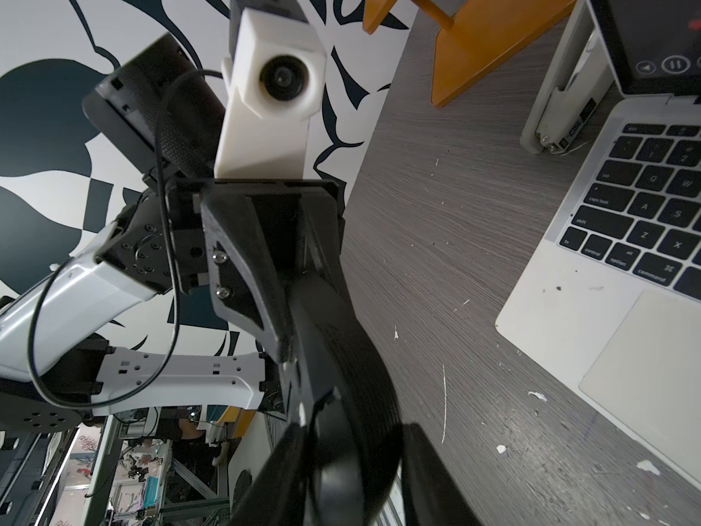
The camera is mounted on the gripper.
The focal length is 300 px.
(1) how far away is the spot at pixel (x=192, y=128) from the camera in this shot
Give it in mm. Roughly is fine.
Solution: 191
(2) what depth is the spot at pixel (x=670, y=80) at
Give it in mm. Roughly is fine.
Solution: 207
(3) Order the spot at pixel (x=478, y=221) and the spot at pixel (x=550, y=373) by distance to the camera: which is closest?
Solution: spot at pixel (x=550, y=373)
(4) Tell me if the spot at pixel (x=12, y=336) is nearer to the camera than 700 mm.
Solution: yep
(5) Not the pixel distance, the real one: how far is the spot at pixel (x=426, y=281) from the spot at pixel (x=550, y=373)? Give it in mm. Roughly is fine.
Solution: 184
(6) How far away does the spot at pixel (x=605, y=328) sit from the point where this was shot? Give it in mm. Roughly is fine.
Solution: 222
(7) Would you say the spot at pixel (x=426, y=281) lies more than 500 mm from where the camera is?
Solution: nope
